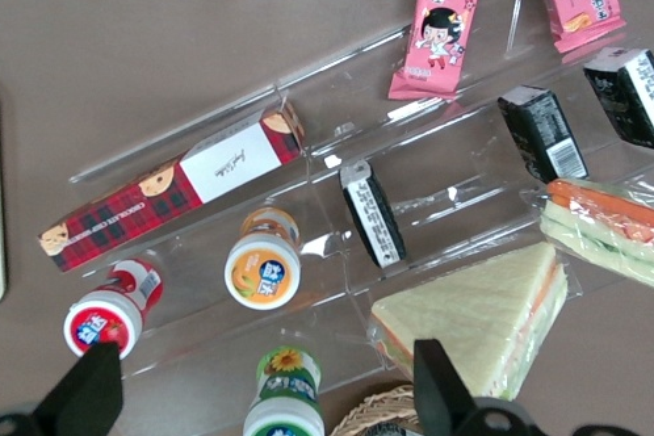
From fingertips to the sandwich at pixel <632, 244>, what's the distance? (in inches) Number only.
10.8
